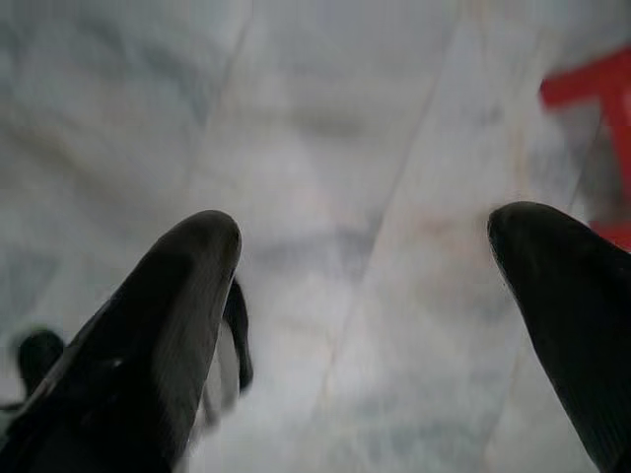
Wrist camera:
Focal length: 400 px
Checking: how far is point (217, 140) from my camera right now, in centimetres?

around 63.2 cm

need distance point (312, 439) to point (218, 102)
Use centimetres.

around 58.7 cm

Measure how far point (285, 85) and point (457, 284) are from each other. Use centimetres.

around 44.7 cm

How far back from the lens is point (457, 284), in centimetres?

around 70.2 cm

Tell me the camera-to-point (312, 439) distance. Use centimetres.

around 69.1 cm

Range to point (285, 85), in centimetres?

around 63.7 cm

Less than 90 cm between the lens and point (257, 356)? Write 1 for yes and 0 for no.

1

